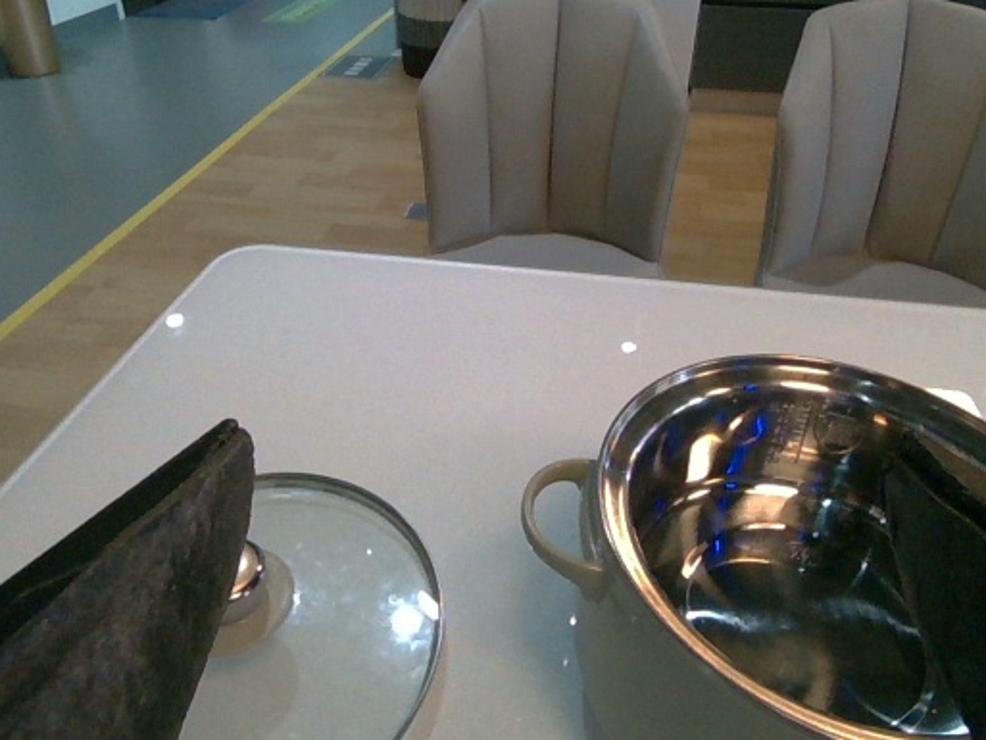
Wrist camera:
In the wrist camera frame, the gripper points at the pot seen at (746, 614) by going down.
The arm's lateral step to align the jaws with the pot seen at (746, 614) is 13.5 cm to the right.
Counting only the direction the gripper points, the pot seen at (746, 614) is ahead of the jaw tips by 20.7 cm.
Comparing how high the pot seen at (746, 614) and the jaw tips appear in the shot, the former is lower.
